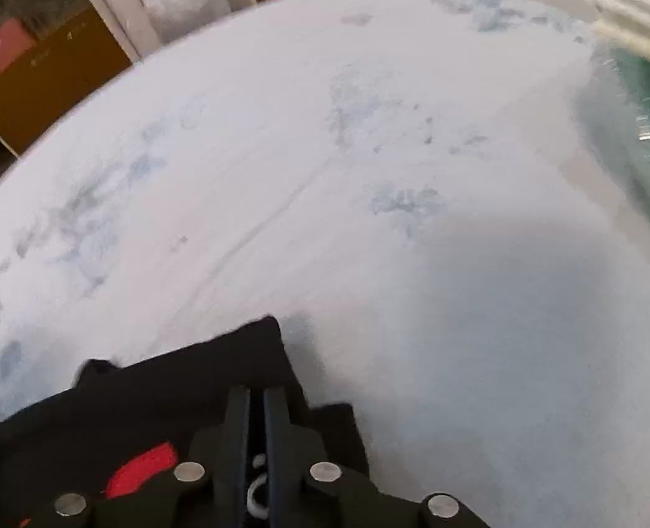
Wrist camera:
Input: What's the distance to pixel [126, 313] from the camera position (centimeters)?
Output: Close to 17.7 centimeters.
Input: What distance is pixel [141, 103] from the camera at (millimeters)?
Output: Close to 314 millimeters.
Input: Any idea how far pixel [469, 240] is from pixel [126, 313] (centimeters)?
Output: Roughly 17.0 centimeters in a straight line.
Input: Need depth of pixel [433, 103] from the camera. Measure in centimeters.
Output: It's 21.3 centimeters away.
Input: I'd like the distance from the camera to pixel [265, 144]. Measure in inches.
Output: Maybe 8.8 inches.
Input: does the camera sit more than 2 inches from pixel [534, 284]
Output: yes
